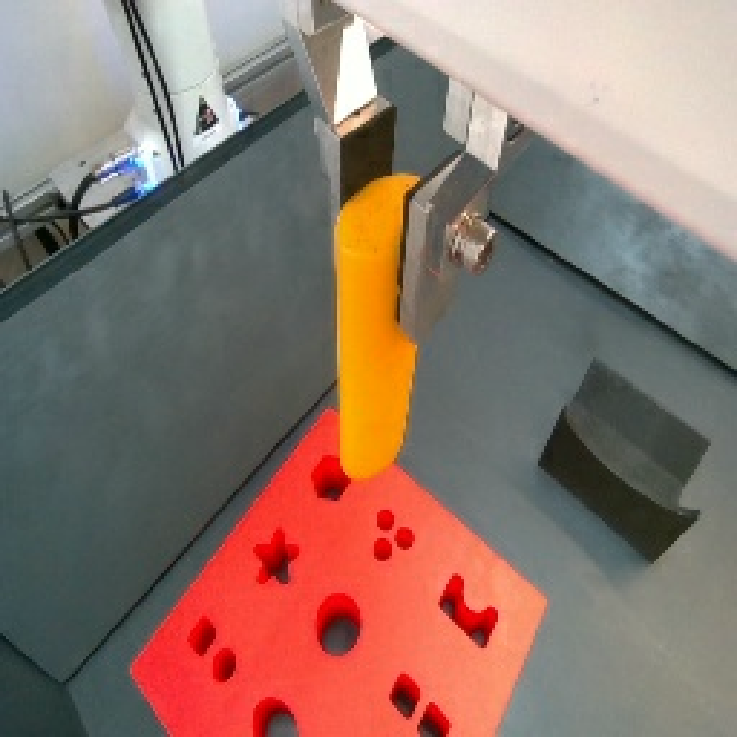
How far do you reckon the point at [476, 683] is from the point at [323, 56]?
a. 32.7 cm
b. 64.1 cm
c. 125.9 cm

a

Which is at a greater distance from the camera, the point at [476, 683] or the point at [545, 646]?
a. the point at [476, 683]
b. the point at [545, 646]

b

Guess how far the point at [119, 355] is from the lens.
a. 39.7 cm
b. 78.9 cm

a

need distance the point at [545, 646] to the point at [513, 487]
a. 5.6 cm
b. 11.3 cm

b

Ranking the point at [105, 361] and the point at [323, 56] by distance from the camera, which comes out farther?
a. the point at [323, 56]
b. the point at [105, 361]

b

How far into the scene is the point at [96, 231], counting from the camera?
a. 39.8 cm
b. 11.7 cm
c. 17.6 cm
d. 26.4 cm

a

